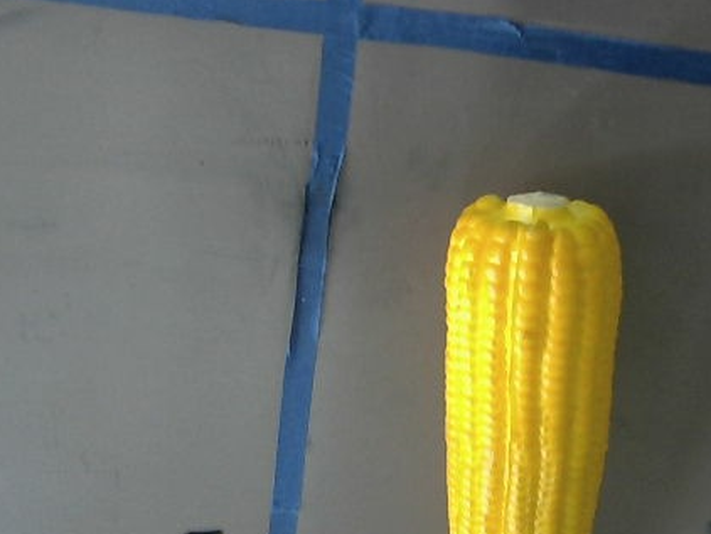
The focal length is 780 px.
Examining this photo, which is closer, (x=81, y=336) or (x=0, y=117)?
(x=0, y=117)

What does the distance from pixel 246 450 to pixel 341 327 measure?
59mm

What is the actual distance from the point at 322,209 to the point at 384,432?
0.275 ft

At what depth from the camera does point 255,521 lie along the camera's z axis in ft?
0.95

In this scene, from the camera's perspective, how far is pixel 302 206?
247 mm

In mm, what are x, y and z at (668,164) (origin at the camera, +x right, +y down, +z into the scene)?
(97, -32, 236)

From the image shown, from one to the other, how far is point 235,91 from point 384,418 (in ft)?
0.40

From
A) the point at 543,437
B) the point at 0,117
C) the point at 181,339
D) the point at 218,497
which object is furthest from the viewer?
the point at 218,497

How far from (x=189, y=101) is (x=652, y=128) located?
0.462 feet

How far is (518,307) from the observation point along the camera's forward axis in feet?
0.69

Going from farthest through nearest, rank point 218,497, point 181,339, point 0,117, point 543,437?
point 218,497
point 181,339
point 0,117
point 543,437

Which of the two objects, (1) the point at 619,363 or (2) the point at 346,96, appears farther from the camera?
(1) the point at 619,363

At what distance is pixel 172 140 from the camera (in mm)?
242

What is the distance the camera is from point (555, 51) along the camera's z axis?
0.743 feet

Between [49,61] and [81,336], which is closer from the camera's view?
[49,61]

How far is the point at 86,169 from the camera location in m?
0.25

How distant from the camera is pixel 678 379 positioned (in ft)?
0.86

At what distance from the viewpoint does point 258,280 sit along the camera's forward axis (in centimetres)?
25.7

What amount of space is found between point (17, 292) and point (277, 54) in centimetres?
11.7

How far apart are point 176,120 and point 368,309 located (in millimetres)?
85

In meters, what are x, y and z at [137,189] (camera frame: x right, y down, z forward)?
(-0.068, -0.024, 0.248)

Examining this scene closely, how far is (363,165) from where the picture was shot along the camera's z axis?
24.2 centimetres

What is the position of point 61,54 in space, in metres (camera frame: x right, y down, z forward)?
(-0.087, -0.063, 0.235)
